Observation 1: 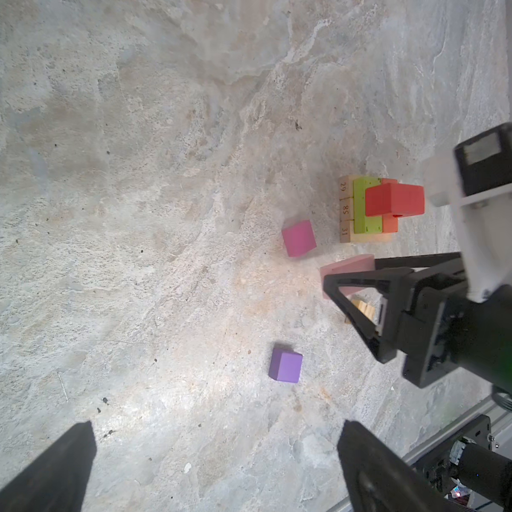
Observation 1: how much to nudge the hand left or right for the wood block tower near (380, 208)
It's 18.2 centimeters right.
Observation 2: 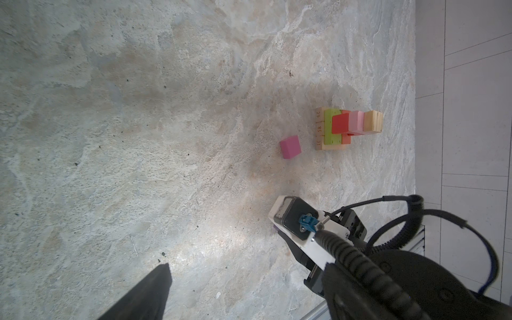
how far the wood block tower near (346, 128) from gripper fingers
29.2 centimeters away.
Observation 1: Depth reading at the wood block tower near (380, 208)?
It's roughly 31.1 centimeters from the lens.
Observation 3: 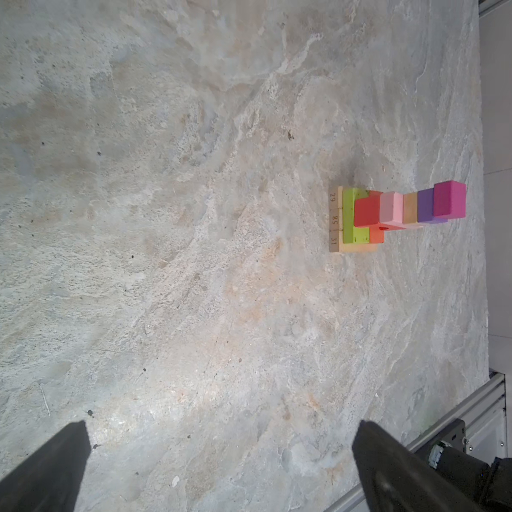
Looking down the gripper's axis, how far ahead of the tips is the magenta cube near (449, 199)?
Approximately 20.3 centimeters.
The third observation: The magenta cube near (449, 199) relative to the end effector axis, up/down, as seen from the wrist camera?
Roughly 2.5 centimeters up.
